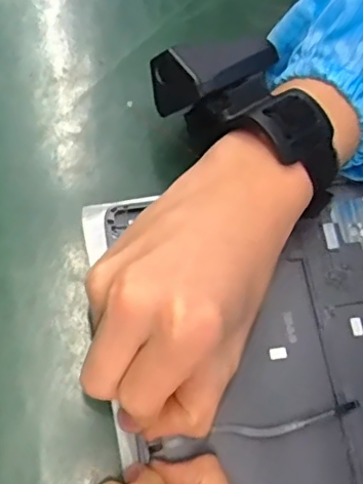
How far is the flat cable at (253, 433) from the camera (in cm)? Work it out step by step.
Edges: (148, 454), (359, 406)
Real size ~ 10.8 cm
Size in the image = sqrt((359 - 148)**2 + (454 - 406)**2) = 216 px
Focal length ~ 600 px
Depth = focal length * real size / size in the image = 600 * 10.8 / 216 = 30.0 cm
